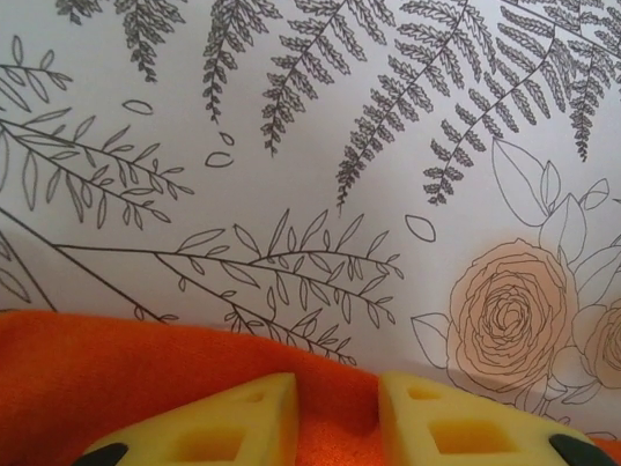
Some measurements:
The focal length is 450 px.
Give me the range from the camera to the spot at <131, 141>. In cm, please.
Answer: Maybe 8.2cm.
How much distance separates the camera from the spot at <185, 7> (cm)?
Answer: 8.2cm.
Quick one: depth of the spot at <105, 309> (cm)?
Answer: Looks like 8.4cm.
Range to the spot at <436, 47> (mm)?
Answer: I'd say 97mm.
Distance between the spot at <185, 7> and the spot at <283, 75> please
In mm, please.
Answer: Close to 21mm.
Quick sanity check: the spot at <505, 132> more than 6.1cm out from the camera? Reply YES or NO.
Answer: YES.
